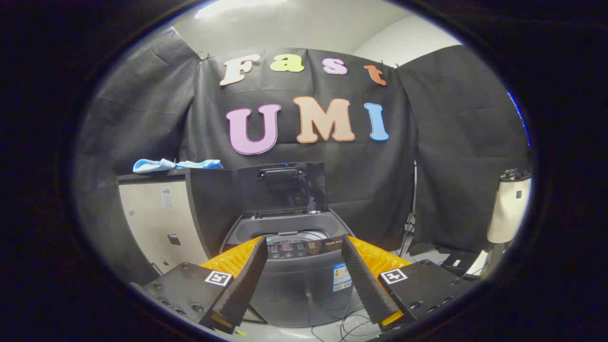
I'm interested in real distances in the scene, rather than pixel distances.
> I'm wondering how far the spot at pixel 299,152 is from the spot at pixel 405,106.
35.6 inches
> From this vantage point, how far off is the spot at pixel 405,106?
34.7 inches
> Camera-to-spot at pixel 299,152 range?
31.1 inches
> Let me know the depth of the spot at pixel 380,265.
3.3 inches
